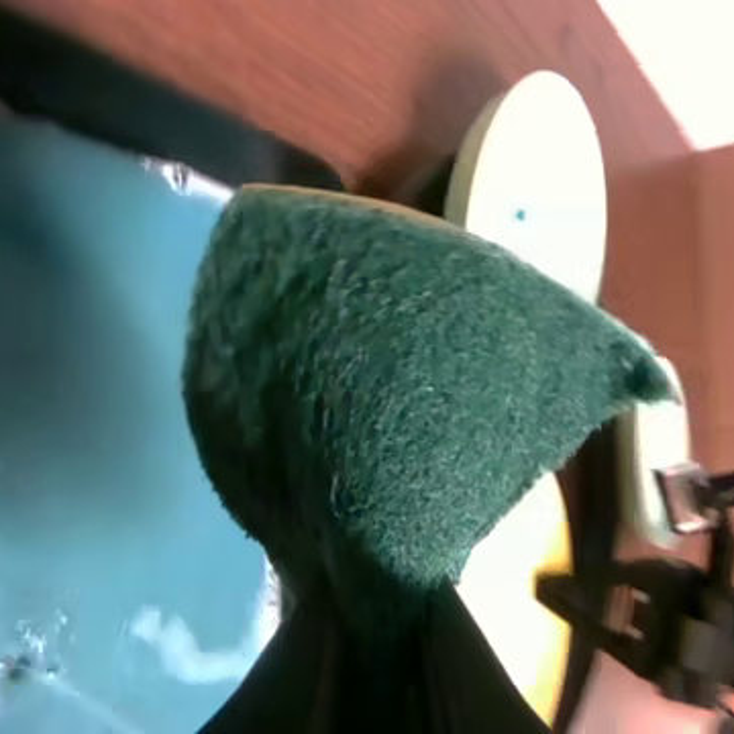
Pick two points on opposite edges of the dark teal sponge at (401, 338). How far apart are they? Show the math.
True span ~ 5.2 cm
Opposite edges: (220, 494), (503, 252)
Span in the image = sqrt((503 - 220)**2 + (494 - 252)**2) = 372 px
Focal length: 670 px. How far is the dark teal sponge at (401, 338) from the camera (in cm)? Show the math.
Distance from the camera = focal length * true span / span in the image = 670 * 5.2 / 372 = 9.4 cm
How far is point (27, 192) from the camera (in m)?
0.176
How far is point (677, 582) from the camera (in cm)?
39.4
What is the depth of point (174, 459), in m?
0.210
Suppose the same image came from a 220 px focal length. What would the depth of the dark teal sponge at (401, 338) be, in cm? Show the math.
Distance from the camera = focal length * true span / span in the image = 220 * 5.2 / 372 = 3.1 cm
